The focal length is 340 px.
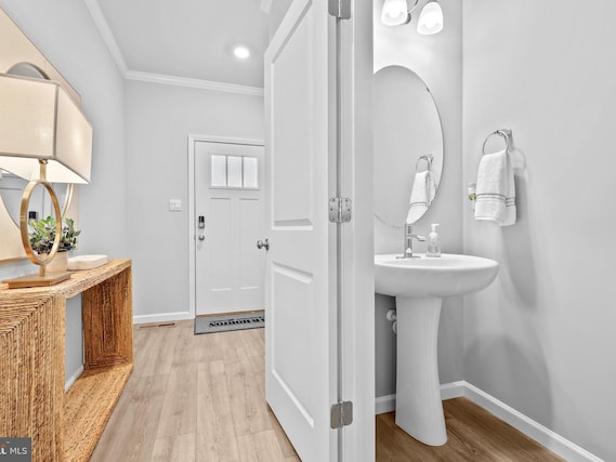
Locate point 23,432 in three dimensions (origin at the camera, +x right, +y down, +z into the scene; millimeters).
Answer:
(-858, 606, 1001)

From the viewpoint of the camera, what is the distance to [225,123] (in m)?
3.57

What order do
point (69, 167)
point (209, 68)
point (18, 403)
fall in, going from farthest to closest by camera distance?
1. point (209, 68)
2. point (69, 167)
3. point (18, 403)

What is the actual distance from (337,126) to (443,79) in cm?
112

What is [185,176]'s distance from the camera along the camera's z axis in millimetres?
3427

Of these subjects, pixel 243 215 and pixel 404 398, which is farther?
pixel 243 215

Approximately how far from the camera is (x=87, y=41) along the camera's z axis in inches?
87.3

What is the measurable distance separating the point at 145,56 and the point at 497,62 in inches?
110

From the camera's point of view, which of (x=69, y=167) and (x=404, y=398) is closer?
(x=69, y=167)

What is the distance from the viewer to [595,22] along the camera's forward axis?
130cm

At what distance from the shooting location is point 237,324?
3238 millimetres

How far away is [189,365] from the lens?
2320 millimetres

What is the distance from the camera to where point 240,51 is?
2913 mm

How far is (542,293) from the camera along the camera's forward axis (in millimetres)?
1514

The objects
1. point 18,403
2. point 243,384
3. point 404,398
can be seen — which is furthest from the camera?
point 243,384

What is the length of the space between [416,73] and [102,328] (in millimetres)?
2399

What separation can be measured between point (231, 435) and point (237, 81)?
3.18 m

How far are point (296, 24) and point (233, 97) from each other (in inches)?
95.5

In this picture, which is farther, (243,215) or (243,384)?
(243,215)

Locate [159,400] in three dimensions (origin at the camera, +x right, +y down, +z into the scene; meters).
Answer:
(-0.82, 0.94, 1.84)

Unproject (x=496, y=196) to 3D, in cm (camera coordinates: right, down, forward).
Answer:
(88, -16, 159)

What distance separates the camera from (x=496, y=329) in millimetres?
1739

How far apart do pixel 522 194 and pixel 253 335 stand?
2265 mm
